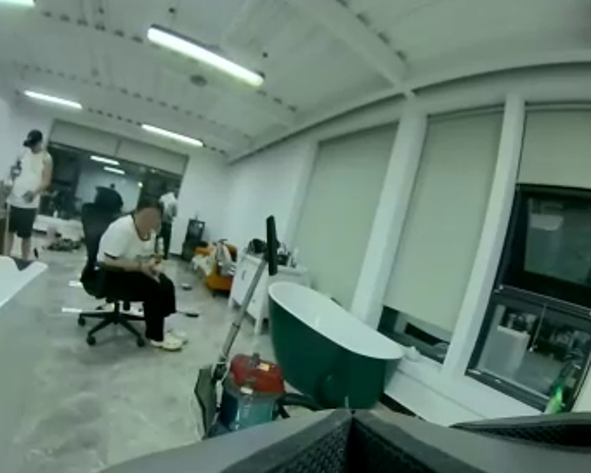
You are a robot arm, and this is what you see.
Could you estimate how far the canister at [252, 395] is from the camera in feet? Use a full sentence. The canister at [252, 395] sits 3 feet from the camera.
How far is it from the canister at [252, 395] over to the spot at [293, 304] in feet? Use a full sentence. The estimated distance from the spot at [293, 304] to the canister at [252, 395] is 4 feet.
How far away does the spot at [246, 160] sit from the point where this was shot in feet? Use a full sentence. Seen from the camera, the spot at [246, 160] lies at a depth of 19 feet.
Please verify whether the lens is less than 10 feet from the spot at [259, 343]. Yes.
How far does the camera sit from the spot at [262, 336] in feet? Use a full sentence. The camera depth at the spot at [262, 336] is 9 feet.
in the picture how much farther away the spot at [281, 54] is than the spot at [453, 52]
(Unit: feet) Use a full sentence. The front-to-back separation from the spot at [453, 52] back to the spot at [281, 54] is 3 feet.
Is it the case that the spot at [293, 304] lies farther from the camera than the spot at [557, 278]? Yes.
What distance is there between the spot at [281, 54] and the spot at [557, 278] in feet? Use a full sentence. Measured point to point, the spot at [281, 54] and the spot at [557, 278] are 10 feet apart.
